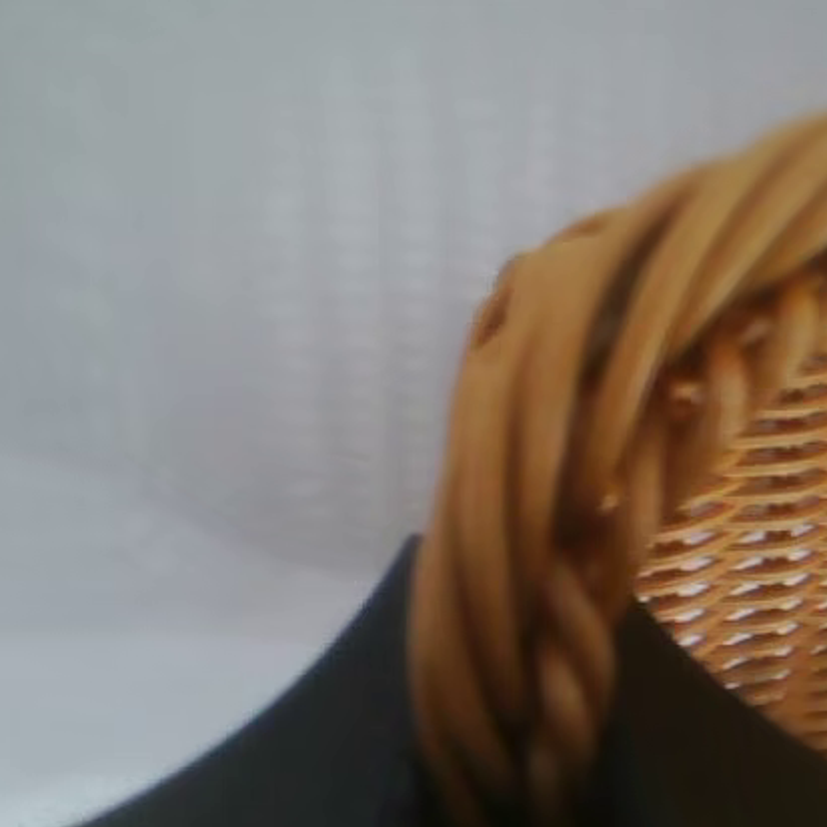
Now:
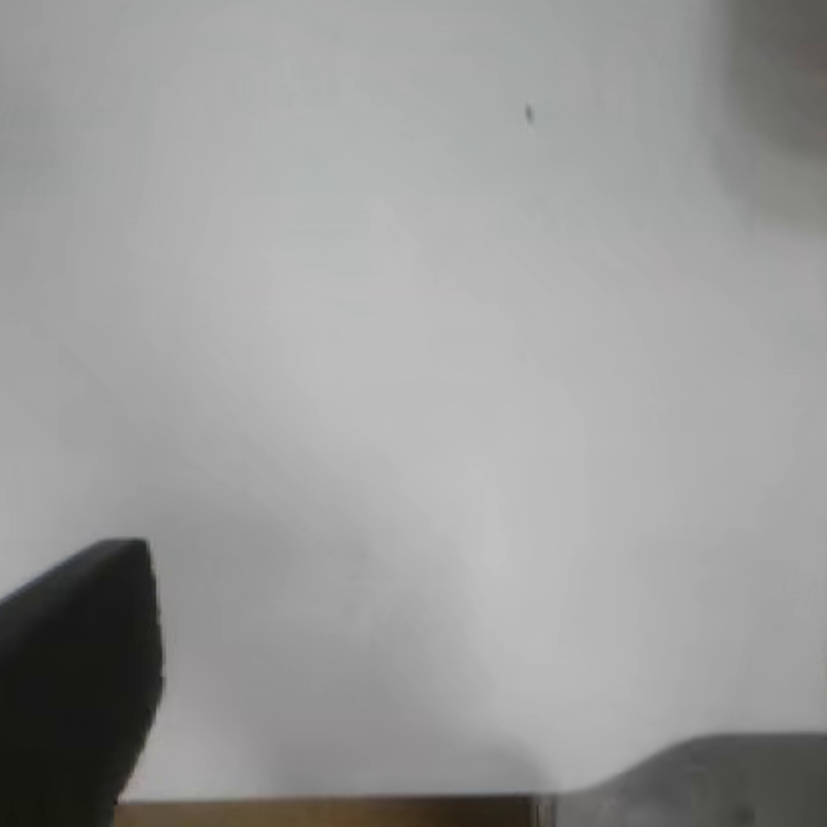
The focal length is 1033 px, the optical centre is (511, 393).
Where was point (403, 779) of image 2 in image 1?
out of view
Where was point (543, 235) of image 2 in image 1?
out of view
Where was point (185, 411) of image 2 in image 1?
out of view
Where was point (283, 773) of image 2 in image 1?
out of view
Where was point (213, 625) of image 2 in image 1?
out of view
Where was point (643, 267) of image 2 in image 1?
out of view
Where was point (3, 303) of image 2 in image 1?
out of view
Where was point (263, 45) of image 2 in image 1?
out of view
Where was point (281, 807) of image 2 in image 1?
out of view
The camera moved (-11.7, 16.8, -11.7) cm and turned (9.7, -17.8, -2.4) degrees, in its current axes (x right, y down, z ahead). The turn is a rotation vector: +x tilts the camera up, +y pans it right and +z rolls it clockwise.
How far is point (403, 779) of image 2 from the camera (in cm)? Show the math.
Same point in image 1: out of view, so can't triangulate
Depth by eye ≈ 37.7 cm
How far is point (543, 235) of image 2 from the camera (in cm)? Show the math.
Same point in image 1: out of view, so can't triangulate
Depth by eye ≈ 33.7 cm
